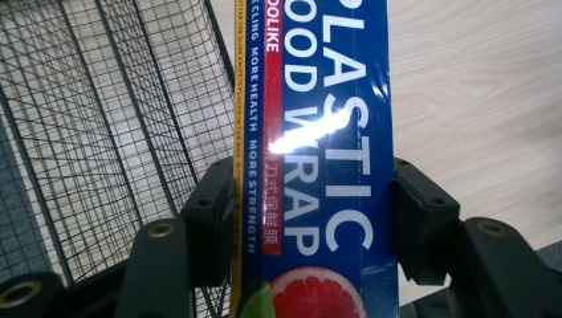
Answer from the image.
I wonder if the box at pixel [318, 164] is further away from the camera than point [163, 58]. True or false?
False
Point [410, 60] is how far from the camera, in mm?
376 mm
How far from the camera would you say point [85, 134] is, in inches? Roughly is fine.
13 in
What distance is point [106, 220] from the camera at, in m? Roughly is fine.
0.33 m
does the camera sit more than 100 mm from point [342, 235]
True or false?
False
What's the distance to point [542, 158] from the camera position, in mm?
405 mm
